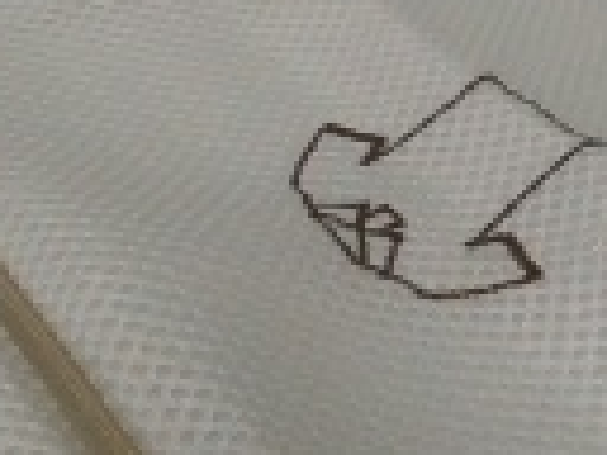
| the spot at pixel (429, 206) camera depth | 213 mm. |
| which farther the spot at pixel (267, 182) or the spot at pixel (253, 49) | The spot at pixel (253, 49). |
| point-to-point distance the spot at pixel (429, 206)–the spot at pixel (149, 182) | 61 mm. |
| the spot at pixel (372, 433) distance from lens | 168 mm. |
